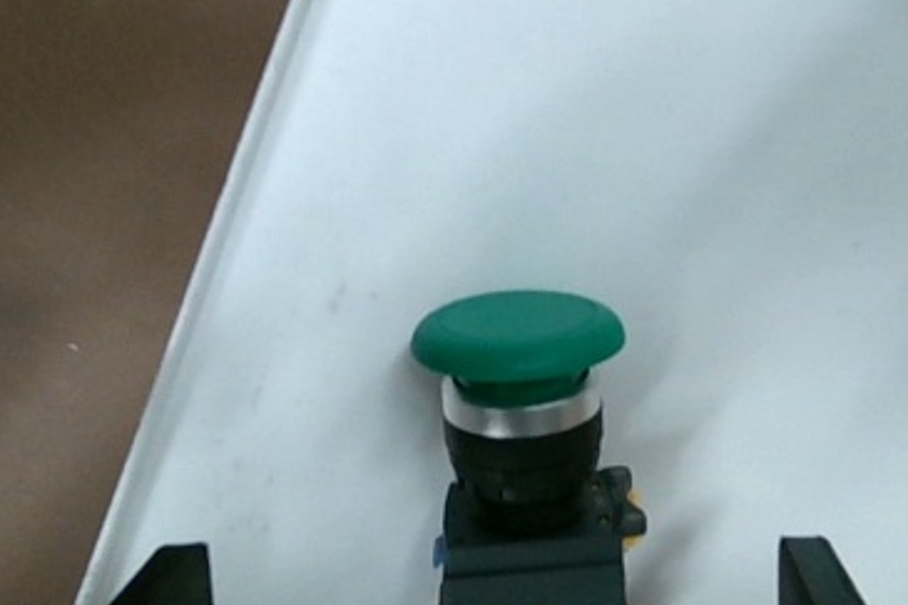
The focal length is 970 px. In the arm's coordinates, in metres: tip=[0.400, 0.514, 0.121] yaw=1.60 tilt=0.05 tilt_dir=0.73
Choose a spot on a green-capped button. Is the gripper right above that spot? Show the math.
Green-capped button: pixel (521, 342)
Where the gripper would land: (497, 481)
Gap right in the picture ≈ 0.005 m
Gap up in the picture ≈ 0.028 m
Picture right, in the arm's axes = (cos(yaw), sin(yaw)) = (cos(1.60), sin(1.60)) = (-0.029, 1.000)
Picture up, in the arm's axes = (-sin(yaw), cos(yaw)) = (-1.000, -0.029)
Move = gap right · picture right + gap up · picture up = 0.005 · (-0.029, 1.000) + 0.028 · (-1.000, -0.029) = (-0.028, 0.004) m
Goal = tip + move = (0.400, 0.514) + (-0.028, 0.004) = (0.372, 0.518) m
Length of the move = √((-0.028)² + 0.004²) = 0.028 m
Lined up (within 0.02 m)? 0.028 ≥ 0.02, so no
